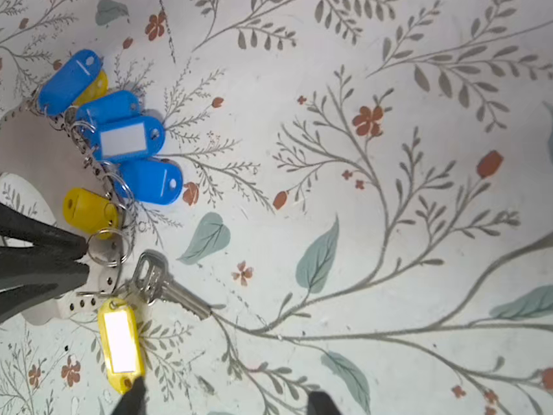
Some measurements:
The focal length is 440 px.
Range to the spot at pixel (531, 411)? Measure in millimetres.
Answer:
161mm.
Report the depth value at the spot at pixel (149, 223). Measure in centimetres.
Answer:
24.0cm.
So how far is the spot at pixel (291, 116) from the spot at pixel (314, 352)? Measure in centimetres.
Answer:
9.9cm.
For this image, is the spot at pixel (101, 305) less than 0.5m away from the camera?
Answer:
Yes.
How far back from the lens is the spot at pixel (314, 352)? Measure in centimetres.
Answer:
19.3cm.
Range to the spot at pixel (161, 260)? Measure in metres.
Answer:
0.232m.
